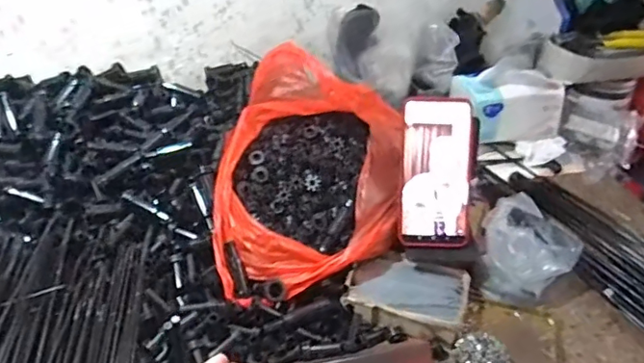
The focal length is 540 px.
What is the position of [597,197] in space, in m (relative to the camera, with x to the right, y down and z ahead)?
(0.388, 0.023, 0.757)

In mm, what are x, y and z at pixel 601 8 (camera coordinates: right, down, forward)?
(453, -281, 873)

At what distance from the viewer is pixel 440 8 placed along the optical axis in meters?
0.916

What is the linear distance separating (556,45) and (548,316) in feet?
1.479

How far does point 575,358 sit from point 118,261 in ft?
1.651

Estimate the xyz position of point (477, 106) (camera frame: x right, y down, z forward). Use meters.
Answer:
(0.224, -0.108, 0.773)

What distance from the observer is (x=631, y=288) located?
60.4 centimetres

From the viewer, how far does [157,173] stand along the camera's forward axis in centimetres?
67.0

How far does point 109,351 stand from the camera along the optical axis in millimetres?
528

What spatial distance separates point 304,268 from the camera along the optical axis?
58.3 centimetres

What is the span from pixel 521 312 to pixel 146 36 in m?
0.640

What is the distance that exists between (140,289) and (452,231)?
1.146 ft

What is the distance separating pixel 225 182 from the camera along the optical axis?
24.81 inches

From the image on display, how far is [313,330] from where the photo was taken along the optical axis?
0.563 meters

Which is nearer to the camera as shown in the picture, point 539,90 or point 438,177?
point 438,177

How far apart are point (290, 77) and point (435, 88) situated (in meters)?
0.286

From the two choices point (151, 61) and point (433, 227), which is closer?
point (433, 227)

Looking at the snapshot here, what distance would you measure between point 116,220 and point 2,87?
30.6 centimetres

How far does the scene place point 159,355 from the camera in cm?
53.9

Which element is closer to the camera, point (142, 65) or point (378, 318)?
point (378, 318)

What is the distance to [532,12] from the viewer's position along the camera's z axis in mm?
898
